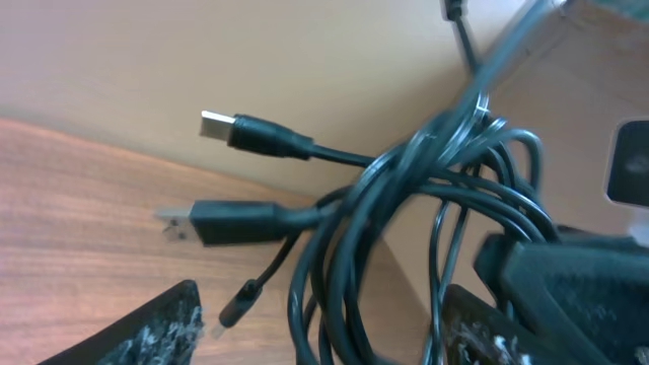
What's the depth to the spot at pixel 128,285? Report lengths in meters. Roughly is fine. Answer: Around 0.44 m.
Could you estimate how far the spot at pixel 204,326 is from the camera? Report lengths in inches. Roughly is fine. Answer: Around 18 in.
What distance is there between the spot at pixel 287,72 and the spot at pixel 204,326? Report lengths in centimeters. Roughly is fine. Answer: Around 46 cm.
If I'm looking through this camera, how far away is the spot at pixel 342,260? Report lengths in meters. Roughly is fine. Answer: Around 0.10 m.
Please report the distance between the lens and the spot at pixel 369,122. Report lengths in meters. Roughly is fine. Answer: Around 0.82 m.
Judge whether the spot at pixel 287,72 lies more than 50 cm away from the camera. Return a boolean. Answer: True
